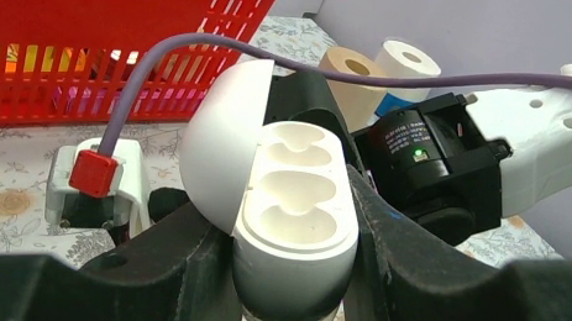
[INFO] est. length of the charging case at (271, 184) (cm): 6
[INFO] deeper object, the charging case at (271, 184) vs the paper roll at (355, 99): paper roll
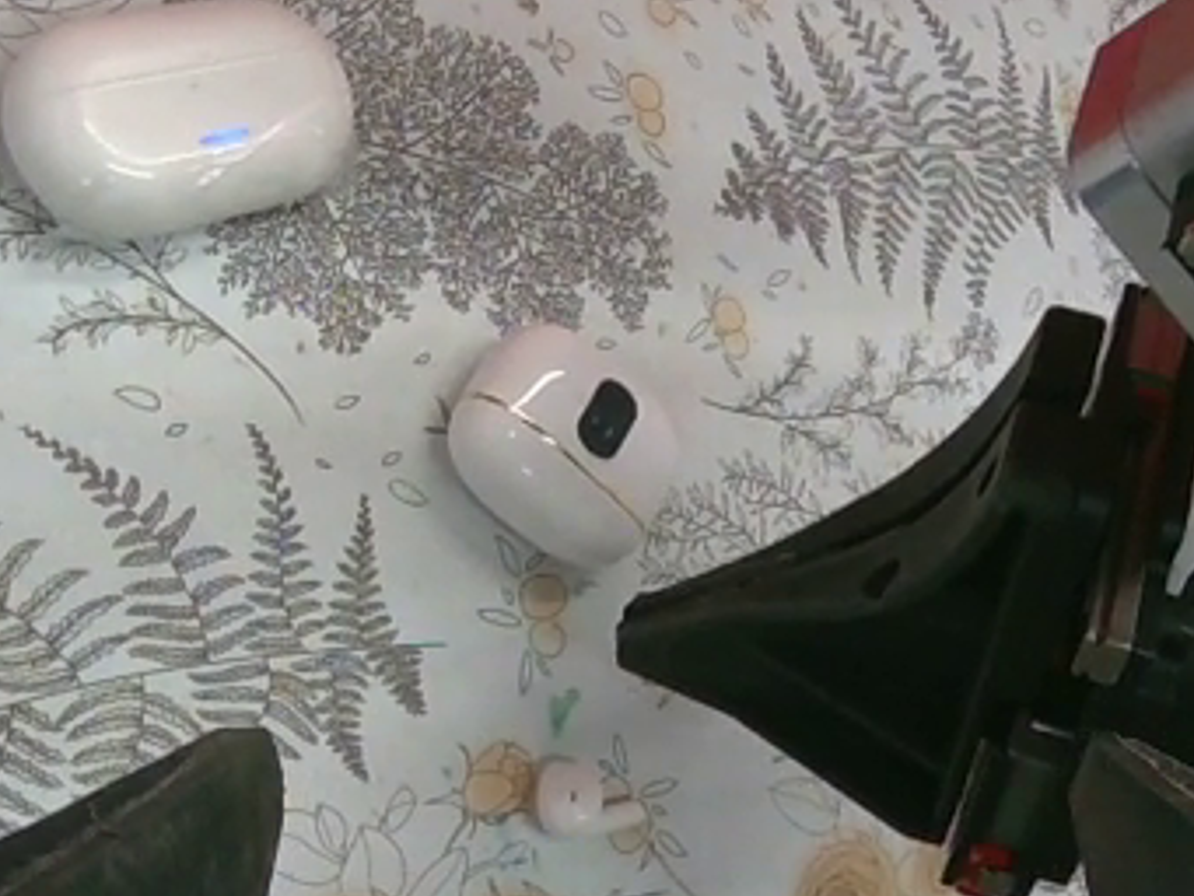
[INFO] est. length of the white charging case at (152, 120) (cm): 7
